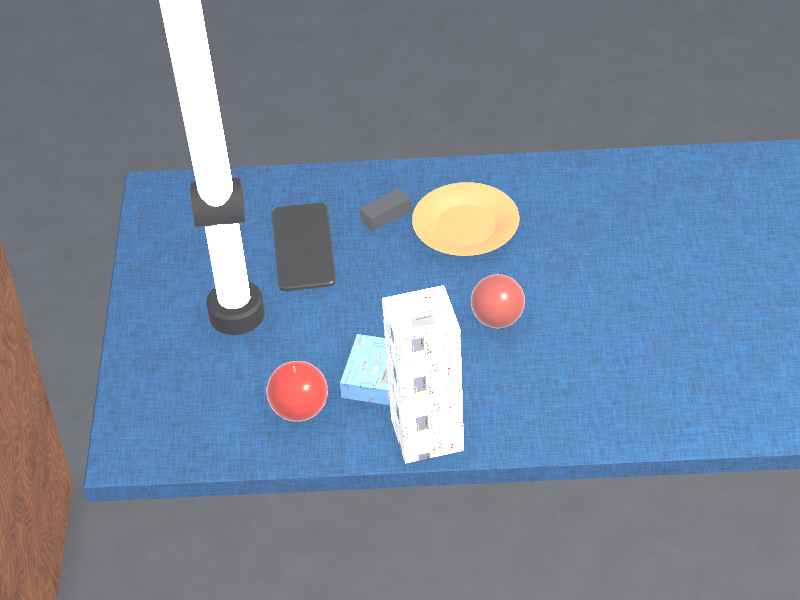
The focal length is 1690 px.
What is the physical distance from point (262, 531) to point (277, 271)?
71.7cm

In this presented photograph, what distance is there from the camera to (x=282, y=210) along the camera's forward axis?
2.254m

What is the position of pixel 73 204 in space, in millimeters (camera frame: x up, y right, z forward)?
(188, -643, 3331)

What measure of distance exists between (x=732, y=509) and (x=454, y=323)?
1.087 m

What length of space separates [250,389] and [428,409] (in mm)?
261

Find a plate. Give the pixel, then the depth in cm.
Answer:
[465,219], 223.2 cm

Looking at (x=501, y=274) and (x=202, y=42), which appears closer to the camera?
(x=202, y=42)

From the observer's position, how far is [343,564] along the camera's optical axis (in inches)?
106.48

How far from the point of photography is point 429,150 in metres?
3.394

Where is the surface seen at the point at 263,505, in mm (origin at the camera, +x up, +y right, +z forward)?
(-340, -226, 2794)

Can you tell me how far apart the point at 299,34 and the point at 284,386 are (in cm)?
184.6

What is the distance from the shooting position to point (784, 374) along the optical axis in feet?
6.642

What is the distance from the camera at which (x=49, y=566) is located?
2645 millimetres

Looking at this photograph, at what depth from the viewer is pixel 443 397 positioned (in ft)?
6.199

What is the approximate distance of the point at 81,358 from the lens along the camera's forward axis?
3.043 meters

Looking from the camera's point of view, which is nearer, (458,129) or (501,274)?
(501,274)

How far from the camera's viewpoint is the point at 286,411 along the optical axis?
197.1cm

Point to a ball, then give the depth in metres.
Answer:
[497, 301], 2.051 metres

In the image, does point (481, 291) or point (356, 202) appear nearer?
point (481, 291)
